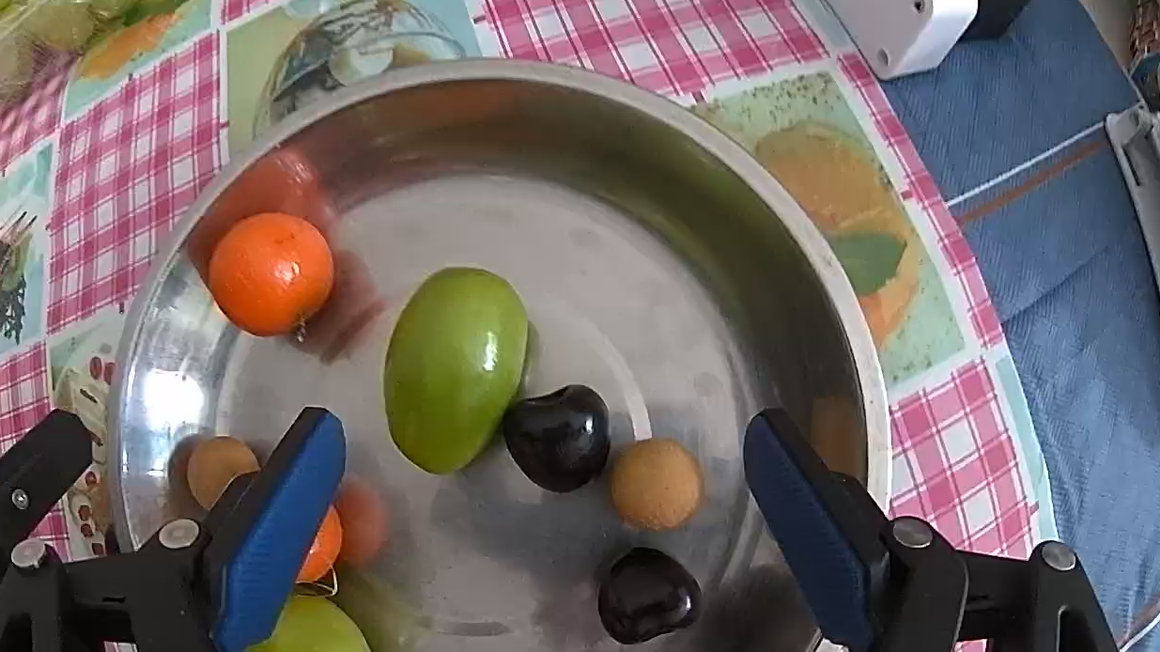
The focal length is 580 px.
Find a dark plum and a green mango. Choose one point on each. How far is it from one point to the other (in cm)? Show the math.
Dark plum: pixel (555, 435), depth ~ 14.3 cm
Green mango: pixel (456, 350), depth ~ 14.4 cm
Offset across the image ~ 3.3 cm
Depth offset = 14.4 - 14.3 = 0.1 cm
Distance = sqrt(offset across the image**2 + depth offset**2) = sqrt(3.3**2 + 0.1**2) = 3.3 cm
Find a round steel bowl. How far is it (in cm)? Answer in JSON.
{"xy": [675, 282], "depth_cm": 17.2}
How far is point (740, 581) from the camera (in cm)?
14.1
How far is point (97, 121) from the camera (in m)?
0.235
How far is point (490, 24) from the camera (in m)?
0.216
